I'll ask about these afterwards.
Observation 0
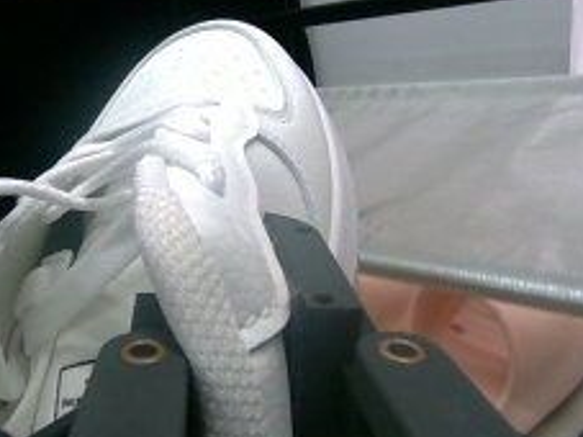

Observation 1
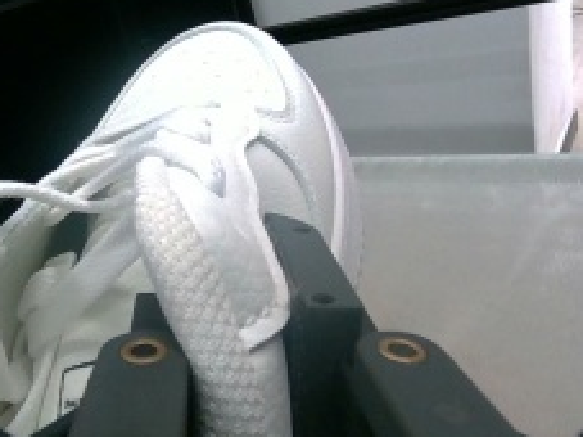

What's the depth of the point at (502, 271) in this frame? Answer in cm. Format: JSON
{"estimate_cm": 28.4}
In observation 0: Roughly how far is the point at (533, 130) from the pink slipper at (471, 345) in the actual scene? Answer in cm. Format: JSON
{"estimate_cm": 16.7}
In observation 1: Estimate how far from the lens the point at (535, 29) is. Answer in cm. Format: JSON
{"estimate_cm": 155.5}
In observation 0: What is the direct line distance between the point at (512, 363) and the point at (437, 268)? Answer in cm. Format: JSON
{"estimate_cm": 16.9}
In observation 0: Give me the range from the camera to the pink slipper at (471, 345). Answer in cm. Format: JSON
{"estimate_cm": 44.1}
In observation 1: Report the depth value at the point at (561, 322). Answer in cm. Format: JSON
{"estimate_cm": 24.6}
